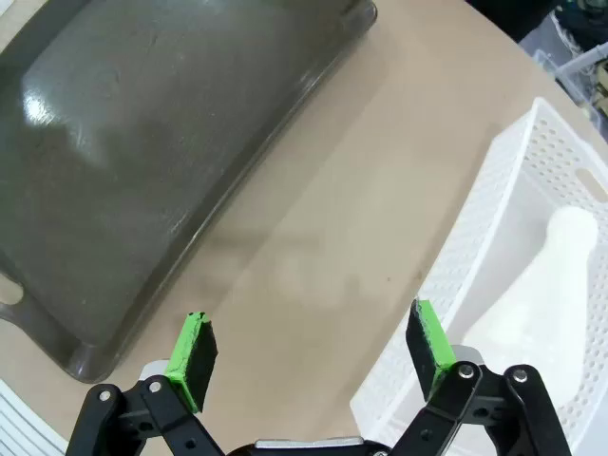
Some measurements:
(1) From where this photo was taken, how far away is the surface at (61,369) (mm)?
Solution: 219 mm
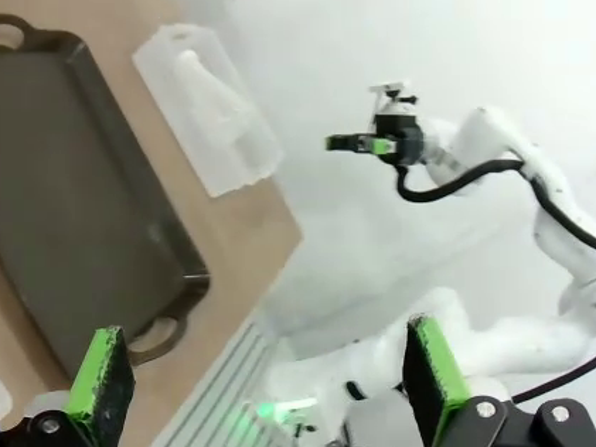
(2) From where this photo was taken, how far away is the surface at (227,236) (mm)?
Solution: 807 mm
